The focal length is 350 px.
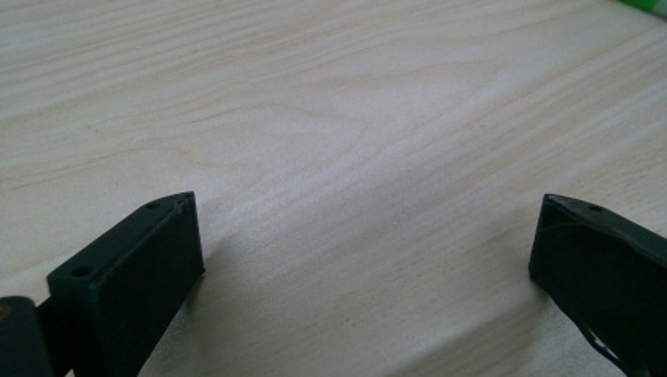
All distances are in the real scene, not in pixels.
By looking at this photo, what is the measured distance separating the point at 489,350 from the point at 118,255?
0.09 metres

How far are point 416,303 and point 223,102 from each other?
0.309 feet

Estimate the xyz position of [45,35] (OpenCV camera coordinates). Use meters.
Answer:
(-0.120, -0.063, 0.143)

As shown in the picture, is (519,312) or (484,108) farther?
(484,108)

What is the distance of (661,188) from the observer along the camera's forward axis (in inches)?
4.24

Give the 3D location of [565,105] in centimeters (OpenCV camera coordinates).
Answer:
(8.3, -3.0, 12.3)

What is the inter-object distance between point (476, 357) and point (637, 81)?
0.390 feet

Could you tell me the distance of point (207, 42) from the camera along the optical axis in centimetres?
14.0

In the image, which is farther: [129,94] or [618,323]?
[129,94]

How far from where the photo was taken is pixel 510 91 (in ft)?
0.41

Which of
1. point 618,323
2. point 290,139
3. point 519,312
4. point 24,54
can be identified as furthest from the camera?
point 24,54

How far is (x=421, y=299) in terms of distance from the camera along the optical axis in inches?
3.73

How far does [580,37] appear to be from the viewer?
0.14m

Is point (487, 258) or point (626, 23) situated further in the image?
point (626, 23)

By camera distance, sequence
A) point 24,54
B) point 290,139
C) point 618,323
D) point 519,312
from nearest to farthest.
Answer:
point 618,323 → point 519,312 → point 290,139 → point 24,54

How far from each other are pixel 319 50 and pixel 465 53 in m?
0.06

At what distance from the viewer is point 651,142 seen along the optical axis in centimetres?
11.5

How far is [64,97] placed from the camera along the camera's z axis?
0.13m

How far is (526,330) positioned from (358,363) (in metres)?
0.04

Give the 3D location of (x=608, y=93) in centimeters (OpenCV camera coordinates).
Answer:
(10.1, -3.5, 12.5)

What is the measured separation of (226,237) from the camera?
103mm

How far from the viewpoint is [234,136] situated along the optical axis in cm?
11.9

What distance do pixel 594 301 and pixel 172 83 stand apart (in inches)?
5.66
